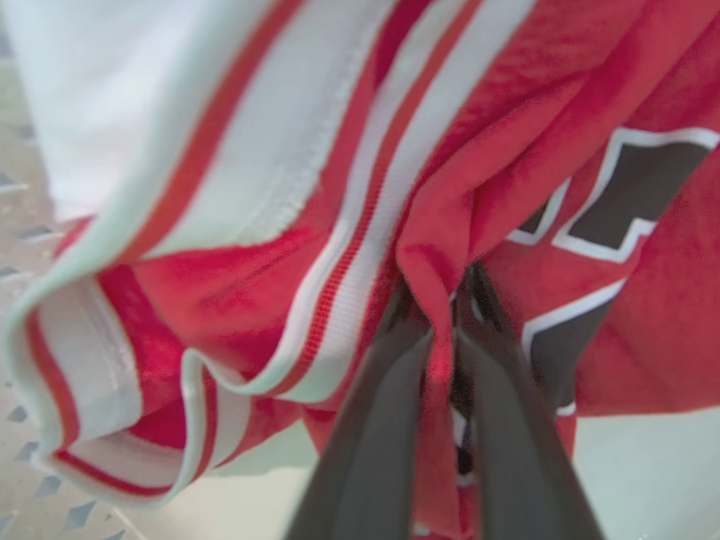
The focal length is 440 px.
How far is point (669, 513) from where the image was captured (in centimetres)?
14.4

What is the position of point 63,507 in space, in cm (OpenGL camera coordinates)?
(-7.5, -6.1, -12.5)

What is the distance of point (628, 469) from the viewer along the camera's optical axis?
14.5 centimetres

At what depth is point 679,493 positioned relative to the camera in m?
0.143

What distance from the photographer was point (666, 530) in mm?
144

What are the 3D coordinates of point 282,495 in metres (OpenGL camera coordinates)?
(-0.026, -0.077, -0.158)

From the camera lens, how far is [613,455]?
0.145 m

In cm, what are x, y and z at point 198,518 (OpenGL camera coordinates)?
(-5.0, -7.9, -15.1)

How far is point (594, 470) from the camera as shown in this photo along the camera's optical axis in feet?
0.481

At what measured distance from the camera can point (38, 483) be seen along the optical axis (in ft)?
0.394

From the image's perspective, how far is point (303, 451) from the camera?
0.493 ft

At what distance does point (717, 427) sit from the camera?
5.40 inches
